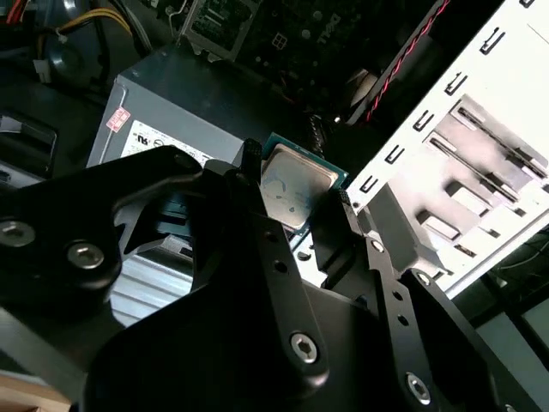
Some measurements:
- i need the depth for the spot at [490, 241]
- 44.9 cm.
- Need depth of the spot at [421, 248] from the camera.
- 28.7 cm.
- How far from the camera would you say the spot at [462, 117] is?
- 32.3 cm.
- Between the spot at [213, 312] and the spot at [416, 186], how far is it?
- 37.0 cm.
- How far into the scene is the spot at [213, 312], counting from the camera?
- 7.0 cm.
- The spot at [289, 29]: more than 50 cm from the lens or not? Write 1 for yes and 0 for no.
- 0
